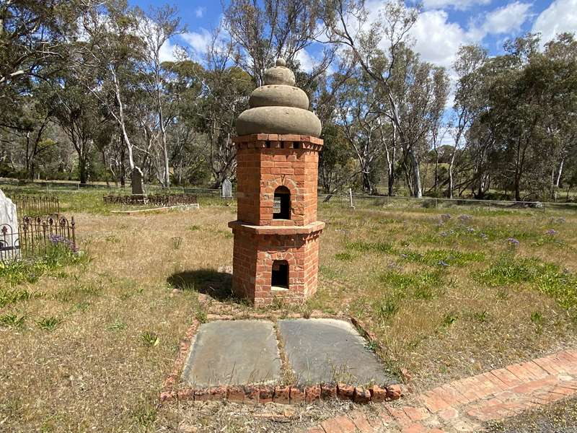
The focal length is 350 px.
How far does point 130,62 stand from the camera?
33.0 m

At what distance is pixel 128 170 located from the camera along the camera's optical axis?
57594 millimetres

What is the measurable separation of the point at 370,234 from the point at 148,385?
35.1 ft

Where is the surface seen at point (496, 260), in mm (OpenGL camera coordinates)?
(5789, -1234, -9617)

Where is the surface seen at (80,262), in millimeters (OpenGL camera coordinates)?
(-5046, -1111, -8383)

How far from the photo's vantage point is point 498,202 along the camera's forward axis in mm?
22812

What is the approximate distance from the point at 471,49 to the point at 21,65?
119 ft

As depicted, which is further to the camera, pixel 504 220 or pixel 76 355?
pixel 504 220

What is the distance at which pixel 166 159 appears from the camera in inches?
1383

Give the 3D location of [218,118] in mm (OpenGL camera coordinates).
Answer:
(-7210, 10019, -35438)

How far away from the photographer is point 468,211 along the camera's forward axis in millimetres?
21844

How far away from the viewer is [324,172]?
48.1 metres

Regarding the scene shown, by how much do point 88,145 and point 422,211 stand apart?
1947 inches

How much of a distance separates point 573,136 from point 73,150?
82941 millimetres

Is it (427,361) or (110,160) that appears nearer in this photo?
(427,361)

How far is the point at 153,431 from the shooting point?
331 cm

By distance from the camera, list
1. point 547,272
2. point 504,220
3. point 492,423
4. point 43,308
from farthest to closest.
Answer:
point 504,220, point 547,272, point 43,308, point 492,423

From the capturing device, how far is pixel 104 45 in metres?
27.6

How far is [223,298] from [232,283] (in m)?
0.33

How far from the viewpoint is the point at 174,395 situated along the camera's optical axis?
12.1 feet

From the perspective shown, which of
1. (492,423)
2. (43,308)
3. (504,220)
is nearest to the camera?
(492,423)

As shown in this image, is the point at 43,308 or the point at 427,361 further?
the point at 43,308

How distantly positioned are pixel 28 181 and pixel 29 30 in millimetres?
26768
